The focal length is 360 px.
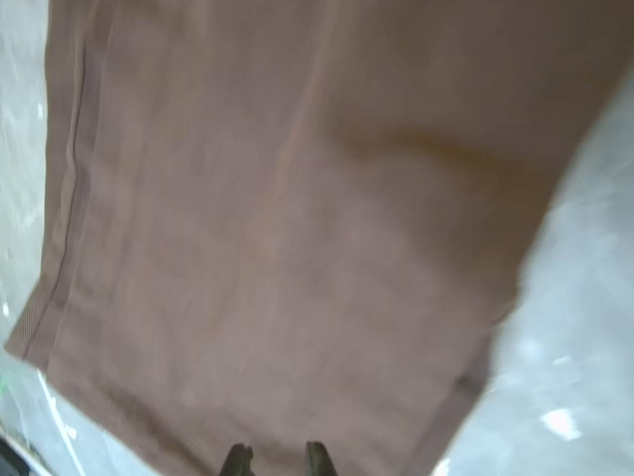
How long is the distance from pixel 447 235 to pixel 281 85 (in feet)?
0.310

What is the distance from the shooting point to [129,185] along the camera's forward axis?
0.641 ft

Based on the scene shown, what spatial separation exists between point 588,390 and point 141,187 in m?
0.231

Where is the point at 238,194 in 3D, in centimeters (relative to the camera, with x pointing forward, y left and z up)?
(17.9, 4.0, 2.0)

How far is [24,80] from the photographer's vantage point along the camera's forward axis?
0.679ft

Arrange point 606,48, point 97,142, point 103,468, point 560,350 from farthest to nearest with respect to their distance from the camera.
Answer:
point 103,468
point 97,142
point 560,350
point 606,48

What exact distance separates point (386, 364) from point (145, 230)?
14.7cm

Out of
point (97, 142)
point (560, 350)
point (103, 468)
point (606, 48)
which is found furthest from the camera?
point (103, 468)

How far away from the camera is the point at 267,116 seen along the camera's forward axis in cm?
16.9

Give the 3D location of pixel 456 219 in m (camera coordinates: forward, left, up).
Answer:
(0.162, -0.056, 0.007)

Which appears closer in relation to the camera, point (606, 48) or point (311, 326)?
point (606, 48)

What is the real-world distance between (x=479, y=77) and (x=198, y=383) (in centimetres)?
20.0

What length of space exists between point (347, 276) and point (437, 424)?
0.271ft

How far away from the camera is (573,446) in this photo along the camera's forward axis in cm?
17.6

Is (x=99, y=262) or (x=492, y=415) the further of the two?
(x=99, y=262)

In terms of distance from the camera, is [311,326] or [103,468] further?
[103,468]

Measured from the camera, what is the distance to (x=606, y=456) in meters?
0.174

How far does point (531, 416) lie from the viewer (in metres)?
0.177

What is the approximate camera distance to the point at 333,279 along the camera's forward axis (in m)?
0.175

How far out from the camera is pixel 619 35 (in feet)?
0.466

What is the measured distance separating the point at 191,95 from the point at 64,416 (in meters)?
0.276

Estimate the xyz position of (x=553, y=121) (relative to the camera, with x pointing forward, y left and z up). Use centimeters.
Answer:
(15.2, -8.6, 4.0)

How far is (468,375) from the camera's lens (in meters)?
0.178
